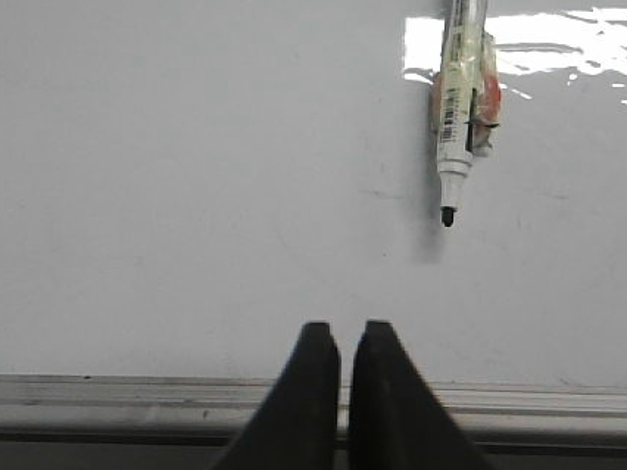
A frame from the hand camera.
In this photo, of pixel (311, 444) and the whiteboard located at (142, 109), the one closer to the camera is pixel (311, 444).
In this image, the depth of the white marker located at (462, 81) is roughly 12 inches.
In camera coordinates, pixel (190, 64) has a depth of 13 inches.
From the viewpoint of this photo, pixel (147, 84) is 13 inches away.
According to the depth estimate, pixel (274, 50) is 13 inches from the camera.
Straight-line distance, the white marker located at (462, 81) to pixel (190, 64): 5 inches.
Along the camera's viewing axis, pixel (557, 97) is 12 inches out.
